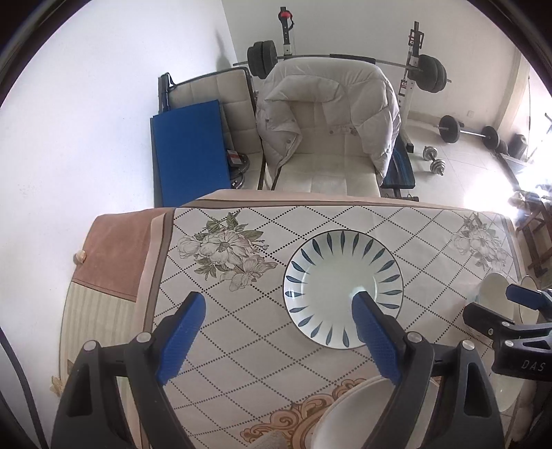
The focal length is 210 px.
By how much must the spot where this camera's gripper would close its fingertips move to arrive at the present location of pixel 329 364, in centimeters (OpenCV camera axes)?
(7.4, 14.9, 12.2)

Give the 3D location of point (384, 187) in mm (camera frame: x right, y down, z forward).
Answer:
(677, -298, 1183)

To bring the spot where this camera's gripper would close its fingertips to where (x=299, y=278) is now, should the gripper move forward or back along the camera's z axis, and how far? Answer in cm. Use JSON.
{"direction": "forward", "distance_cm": 18.3}

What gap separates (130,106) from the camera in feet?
1.755

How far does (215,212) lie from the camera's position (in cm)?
40.6

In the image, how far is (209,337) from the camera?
29.2 centimetres

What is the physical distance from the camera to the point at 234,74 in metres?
0.643

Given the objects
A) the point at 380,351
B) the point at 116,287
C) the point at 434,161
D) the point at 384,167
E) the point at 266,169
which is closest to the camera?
the point at 380,351

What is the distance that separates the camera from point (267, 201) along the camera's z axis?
0.403 meters

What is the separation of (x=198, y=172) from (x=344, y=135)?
0.608 metres

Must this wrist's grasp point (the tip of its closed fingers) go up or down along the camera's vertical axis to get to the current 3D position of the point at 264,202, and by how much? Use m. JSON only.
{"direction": "up", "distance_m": 0.097}

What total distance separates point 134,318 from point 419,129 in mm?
2390

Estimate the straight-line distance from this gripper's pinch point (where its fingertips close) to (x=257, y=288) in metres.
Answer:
0.202

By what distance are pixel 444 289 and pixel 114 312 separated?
639 mm

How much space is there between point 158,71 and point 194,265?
0.895m

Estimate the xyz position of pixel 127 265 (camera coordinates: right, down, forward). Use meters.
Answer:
(-0.330, 0.066, 0.376)

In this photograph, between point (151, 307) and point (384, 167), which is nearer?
point (151, 307)

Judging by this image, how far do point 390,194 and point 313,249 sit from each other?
3.700 ft

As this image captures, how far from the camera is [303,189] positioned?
30.81 inches

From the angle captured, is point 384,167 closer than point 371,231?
No

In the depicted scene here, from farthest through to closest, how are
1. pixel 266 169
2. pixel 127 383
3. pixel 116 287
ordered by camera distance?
1. pixel 266 169
2. pixel 116 287
3. pixel 127 383

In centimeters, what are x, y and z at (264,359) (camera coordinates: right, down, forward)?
(-1.8, 18.1, 26.9)

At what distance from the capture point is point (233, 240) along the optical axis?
0.370 m

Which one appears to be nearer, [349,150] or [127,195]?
[127,195]

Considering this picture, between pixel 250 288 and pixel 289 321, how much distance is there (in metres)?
0.082

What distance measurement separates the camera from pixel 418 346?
0.200ft

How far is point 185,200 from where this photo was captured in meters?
0.781
